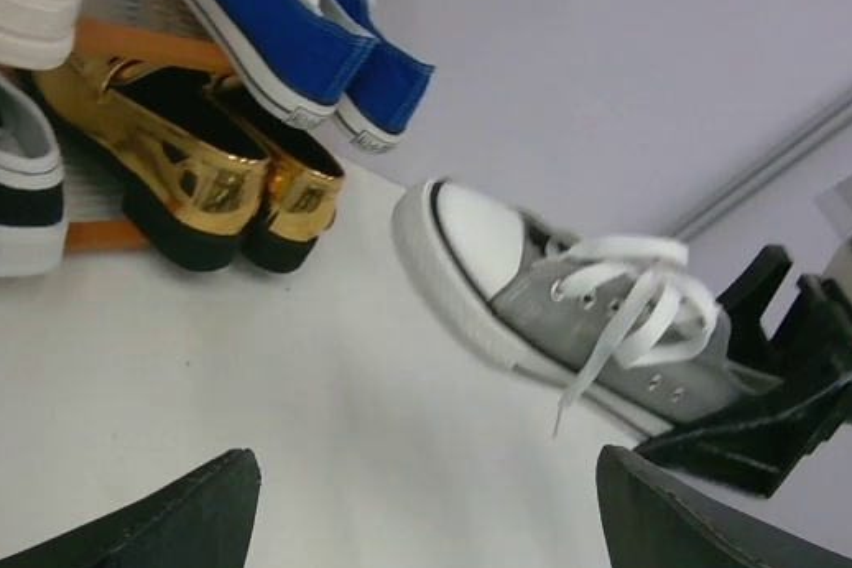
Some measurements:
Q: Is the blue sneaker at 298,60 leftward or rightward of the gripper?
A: left
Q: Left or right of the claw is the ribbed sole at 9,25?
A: left
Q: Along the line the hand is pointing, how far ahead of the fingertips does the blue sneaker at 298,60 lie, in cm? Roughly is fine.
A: 35 cm
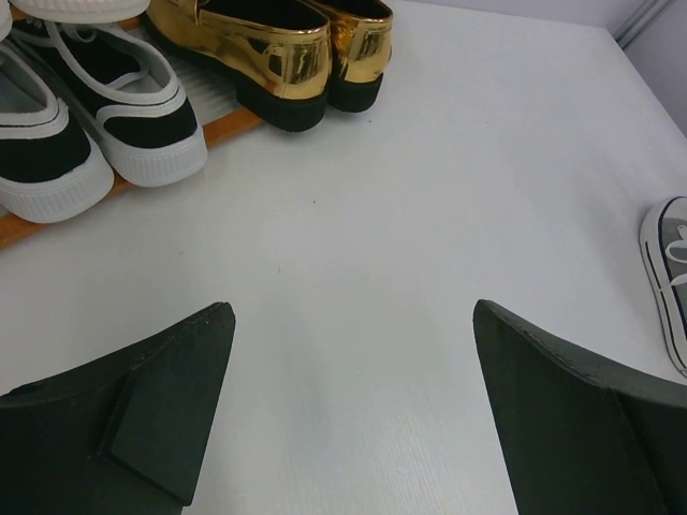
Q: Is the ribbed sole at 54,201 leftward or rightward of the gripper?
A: left
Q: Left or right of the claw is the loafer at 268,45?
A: left
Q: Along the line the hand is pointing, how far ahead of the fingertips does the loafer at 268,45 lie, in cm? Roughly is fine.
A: 29 cm
